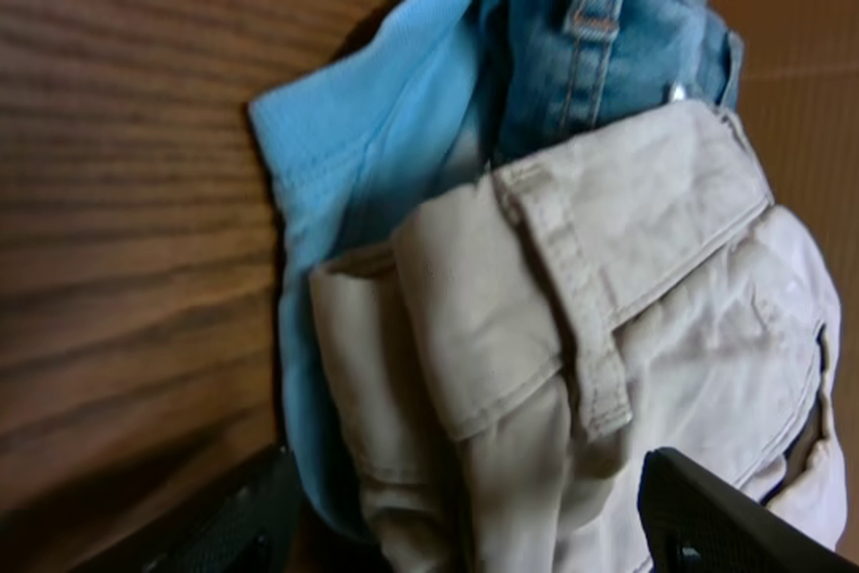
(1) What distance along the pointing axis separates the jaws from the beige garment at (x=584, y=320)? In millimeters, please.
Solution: 12 millimeters
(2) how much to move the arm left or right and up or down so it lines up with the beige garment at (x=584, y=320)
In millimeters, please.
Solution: right by 21 millimeters and up by 26 millimeters
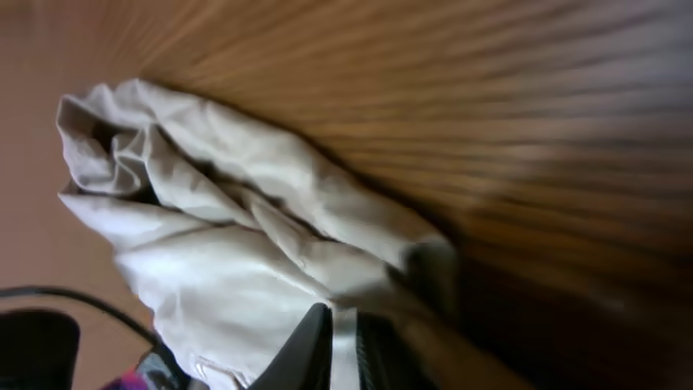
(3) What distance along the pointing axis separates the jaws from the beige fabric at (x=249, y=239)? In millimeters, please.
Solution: 30 millimeters
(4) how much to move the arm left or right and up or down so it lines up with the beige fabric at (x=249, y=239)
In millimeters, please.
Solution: left by 32 millimeters and up by 7 millimeters
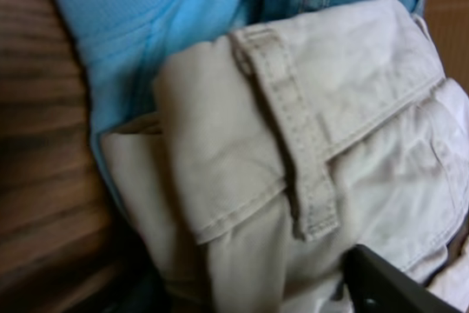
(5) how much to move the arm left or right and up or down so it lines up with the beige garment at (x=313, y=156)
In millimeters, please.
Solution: right by 13 millimeters and up by 43 millimeters
